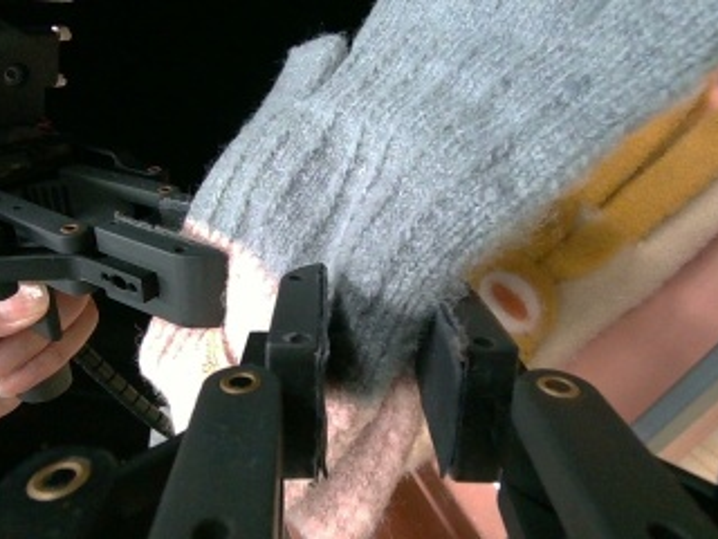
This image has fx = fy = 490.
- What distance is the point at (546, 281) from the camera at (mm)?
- 187mm.
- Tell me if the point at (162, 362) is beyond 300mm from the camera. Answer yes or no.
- No.
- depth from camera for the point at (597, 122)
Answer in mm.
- 81mm.
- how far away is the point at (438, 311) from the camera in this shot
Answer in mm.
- 87mm.
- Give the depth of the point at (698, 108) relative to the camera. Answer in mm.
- 190mm.
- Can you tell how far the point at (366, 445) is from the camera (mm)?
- 94mm.
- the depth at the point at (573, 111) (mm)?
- 82mm.
